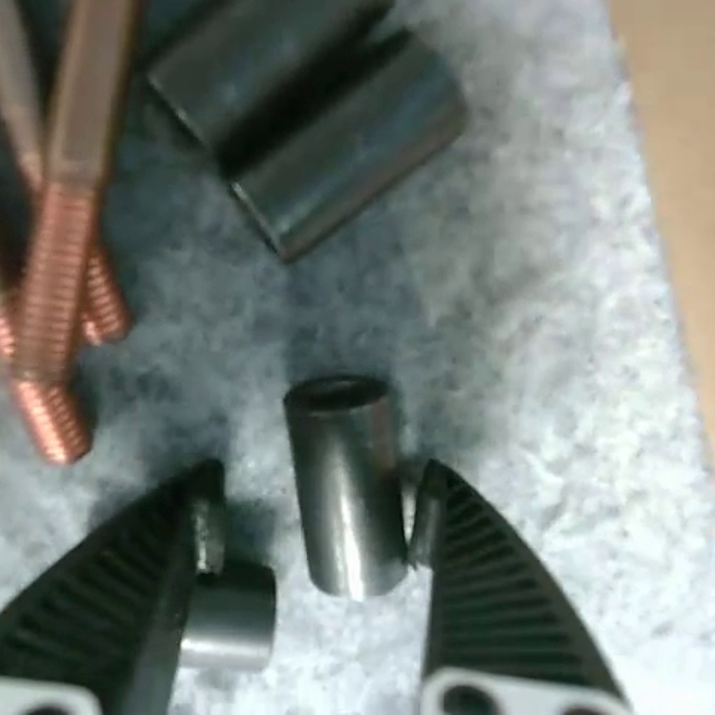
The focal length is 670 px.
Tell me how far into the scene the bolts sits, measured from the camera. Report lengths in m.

About 0.093 metres.

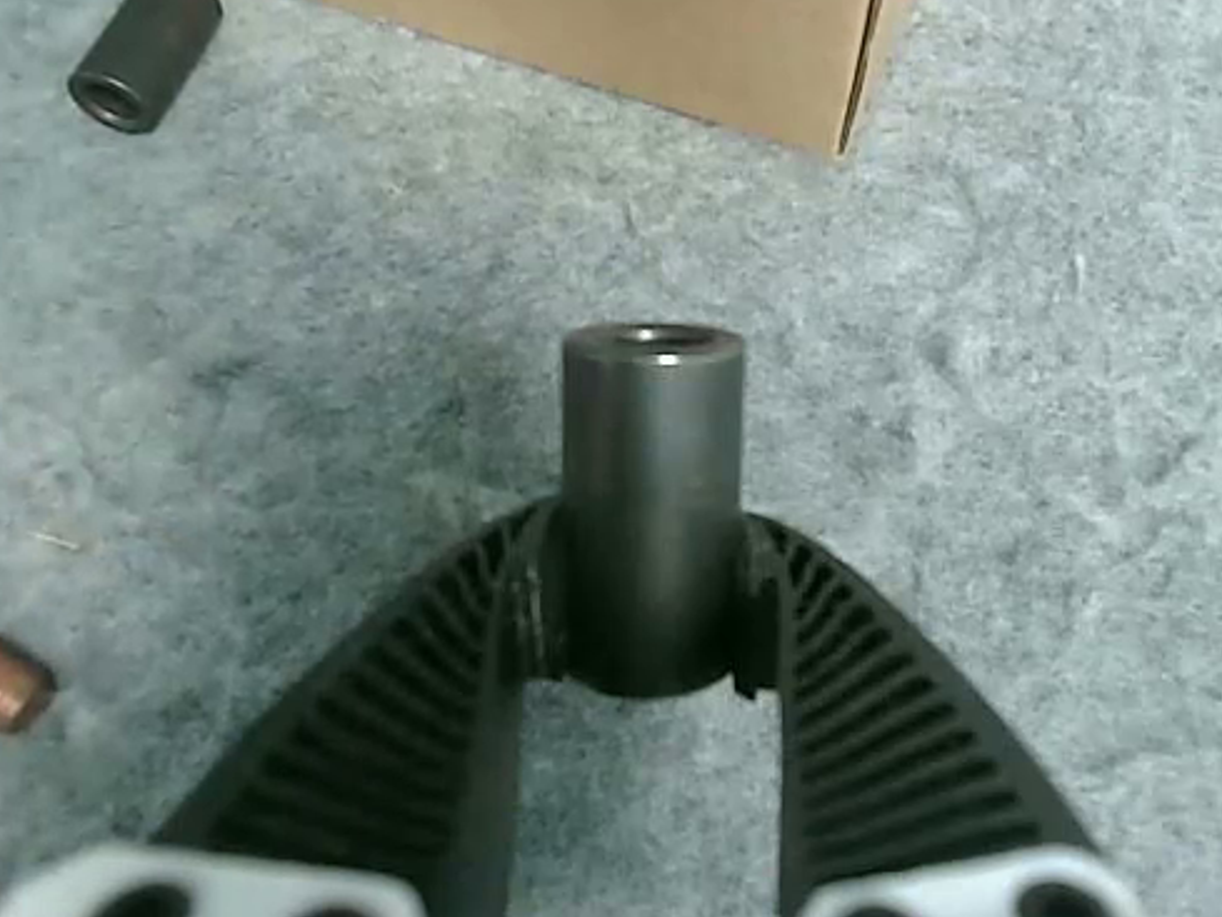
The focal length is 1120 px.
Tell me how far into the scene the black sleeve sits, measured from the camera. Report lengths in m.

About 0.112 metres.

